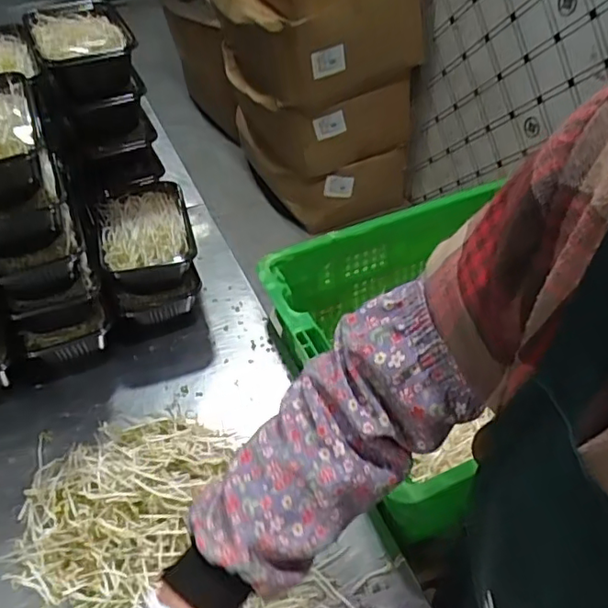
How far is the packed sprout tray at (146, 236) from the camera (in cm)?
79.3
